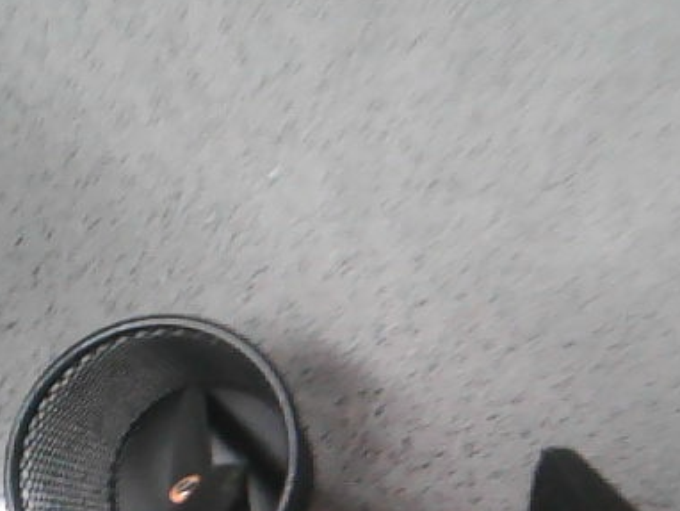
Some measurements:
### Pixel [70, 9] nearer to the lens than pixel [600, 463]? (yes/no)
No

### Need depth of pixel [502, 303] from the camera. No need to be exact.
15 inches

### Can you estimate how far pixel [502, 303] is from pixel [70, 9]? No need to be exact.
10 inches

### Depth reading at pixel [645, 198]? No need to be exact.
15 inches

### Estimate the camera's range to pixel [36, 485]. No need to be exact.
11 inches

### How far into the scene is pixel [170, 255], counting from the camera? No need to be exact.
15 inches

